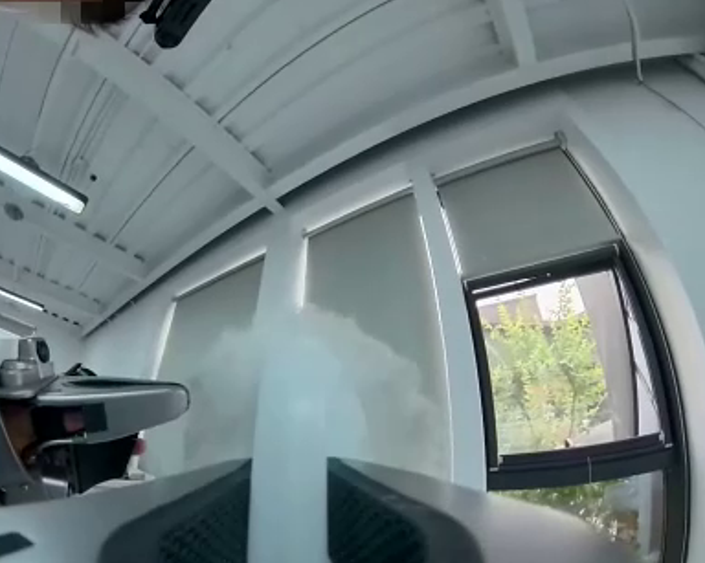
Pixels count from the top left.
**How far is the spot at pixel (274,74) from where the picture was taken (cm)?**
122.5 cm

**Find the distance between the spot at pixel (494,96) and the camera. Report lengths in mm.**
1308 mm

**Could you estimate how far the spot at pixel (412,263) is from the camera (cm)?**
132.1 cm

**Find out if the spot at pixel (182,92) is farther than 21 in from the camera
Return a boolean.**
true

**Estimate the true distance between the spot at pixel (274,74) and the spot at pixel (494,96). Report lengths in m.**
1.127 m

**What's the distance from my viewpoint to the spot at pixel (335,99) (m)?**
1.379 m

